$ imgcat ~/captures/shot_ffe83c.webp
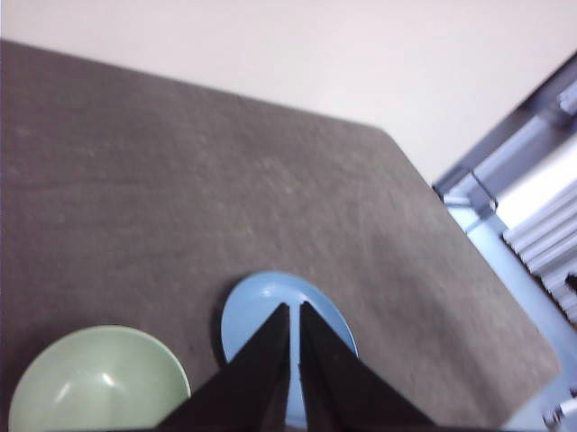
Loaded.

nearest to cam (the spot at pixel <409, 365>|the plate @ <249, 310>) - The plate @ <249, 310>.
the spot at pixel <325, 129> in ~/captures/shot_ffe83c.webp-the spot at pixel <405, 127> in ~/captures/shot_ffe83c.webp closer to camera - The spot at pixel <325, 129> in ~/captures/shot_ffe83c.webp.
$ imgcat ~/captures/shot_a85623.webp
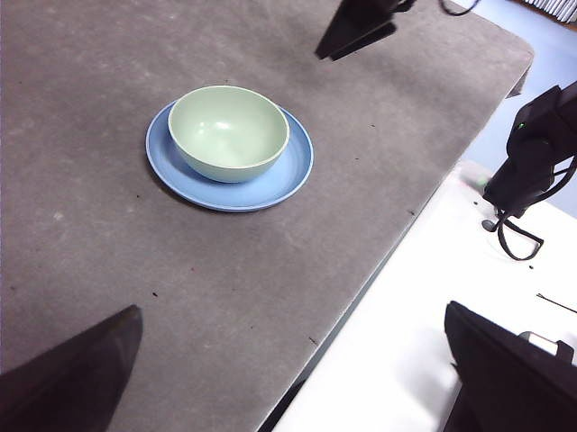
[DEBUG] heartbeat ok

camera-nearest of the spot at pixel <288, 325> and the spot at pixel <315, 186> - The spot at pixel <288, 325>.
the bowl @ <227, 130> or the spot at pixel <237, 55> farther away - The spot at pixel <237, 55>.
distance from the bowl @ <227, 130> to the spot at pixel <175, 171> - 9.0 cm.
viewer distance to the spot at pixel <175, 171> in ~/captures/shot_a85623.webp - 47.9 cm.
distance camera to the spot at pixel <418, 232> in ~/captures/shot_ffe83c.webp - 94.5 cm.
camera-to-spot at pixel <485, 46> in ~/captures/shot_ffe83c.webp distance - 113.0 cm.
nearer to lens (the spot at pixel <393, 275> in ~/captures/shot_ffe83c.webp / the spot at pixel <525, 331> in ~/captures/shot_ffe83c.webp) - The spot at pixel <393, 275> in ~/captures/shot_ffe83c.webp.
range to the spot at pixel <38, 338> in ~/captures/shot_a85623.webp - 35.3 cm.
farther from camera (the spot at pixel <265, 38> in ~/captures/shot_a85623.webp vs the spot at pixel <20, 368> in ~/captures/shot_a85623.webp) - The spot at pixel <265, 38> in ~/captures/shot_a85623.webp.
